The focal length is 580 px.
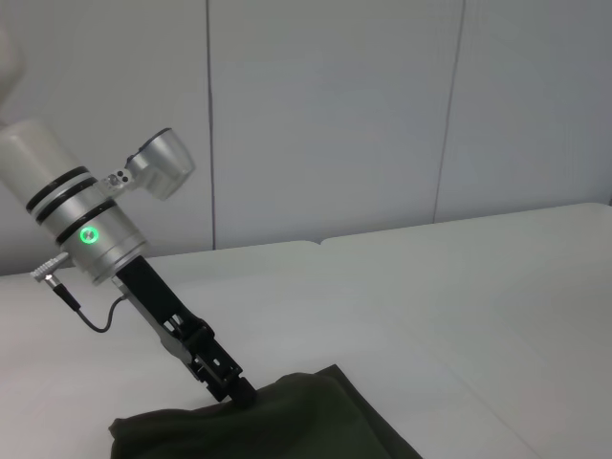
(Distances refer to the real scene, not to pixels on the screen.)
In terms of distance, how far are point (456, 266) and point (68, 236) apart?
55.3 cm

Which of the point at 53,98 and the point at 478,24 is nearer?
the point at 53,98

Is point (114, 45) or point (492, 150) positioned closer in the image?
point (114, 45)

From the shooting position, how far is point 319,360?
0.59 metres

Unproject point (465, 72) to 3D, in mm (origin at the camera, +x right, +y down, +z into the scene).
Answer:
(234, -243, 887)

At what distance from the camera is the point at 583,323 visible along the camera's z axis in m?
0.69

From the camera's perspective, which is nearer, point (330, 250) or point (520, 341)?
point (520, 341)

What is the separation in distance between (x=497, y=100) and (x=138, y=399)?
703mm

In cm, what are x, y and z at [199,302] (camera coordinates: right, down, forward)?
(-13.4, 8.5, 69.4)

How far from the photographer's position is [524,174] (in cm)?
100.9

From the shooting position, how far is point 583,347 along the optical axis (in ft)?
2.10

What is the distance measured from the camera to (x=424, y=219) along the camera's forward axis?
973mm

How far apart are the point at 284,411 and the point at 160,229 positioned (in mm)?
396

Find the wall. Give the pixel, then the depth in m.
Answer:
(334, 115), 0.840 m

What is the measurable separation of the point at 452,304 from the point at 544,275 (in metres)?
0.17

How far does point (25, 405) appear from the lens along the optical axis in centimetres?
51.6

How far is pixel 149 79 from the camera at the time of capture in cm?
73.3

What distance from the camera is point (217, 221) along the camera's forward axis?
2.762ft
